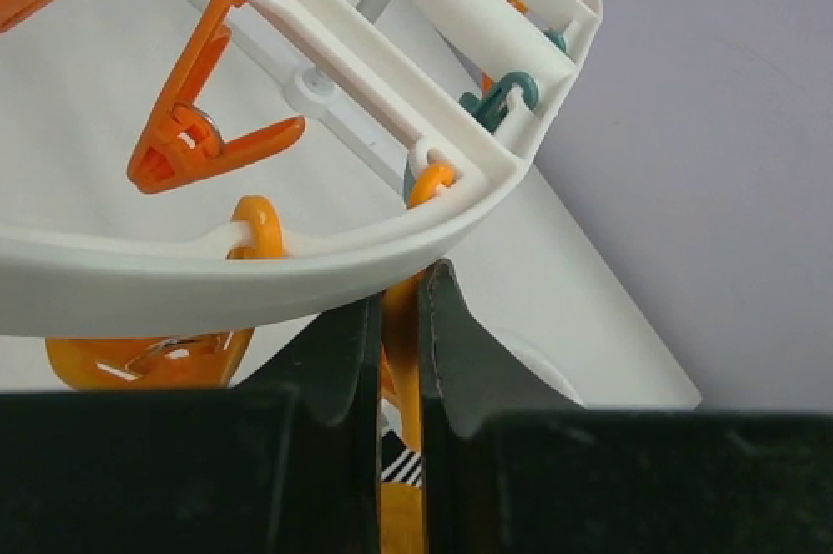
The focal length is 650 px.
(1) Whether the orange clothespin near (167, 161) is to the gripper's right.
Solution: no
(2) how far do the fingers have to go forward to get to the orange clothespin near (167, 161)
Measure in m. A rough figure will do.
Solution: about 0.04 m
